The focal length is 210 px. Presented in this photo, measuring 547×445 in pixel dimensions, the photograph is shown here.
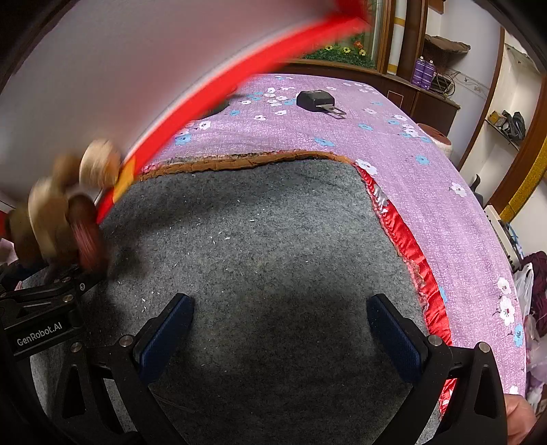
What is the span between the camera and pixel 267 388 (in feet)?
0.276

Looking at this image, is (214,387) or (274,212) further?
(274,212)

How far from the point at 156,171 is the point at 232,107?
0.199 metres

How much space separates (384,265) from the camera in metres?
0.122

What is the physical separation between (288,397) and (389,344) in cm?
5.5

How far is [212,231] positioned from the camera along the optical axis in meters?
0.141

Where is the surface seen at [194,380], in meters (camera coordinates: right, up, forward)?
(-0.044, -0.075, 0.084)

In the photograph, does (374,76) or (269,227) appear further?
(374,76)

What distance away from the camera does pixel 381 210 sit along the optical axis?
14.5 centimetres

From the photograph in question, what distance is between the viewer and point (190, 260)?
127 millimetres

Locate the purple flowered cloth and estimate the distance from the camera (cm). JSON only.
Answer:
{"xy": [410, 171], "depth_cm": 19.2}

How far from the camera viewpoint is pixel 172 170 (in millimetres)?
174

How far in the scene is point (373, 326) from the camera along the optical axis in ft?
0.318

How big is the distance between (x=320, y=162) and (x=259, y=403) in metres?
0.176

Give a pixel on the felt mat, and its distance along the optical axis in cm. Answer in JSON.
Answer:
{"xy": [274, 240], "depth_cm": 13.6}

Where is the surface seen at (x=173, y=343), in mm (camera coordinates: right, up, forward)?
(-50, -50, 81)

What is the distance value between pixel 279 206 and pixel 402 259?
0.094 meters

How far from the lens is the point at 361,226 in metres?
0.139

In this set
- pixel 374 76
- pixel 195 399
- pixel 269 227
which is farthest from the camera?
pixel 374 76

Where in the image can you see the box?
(103, 86)
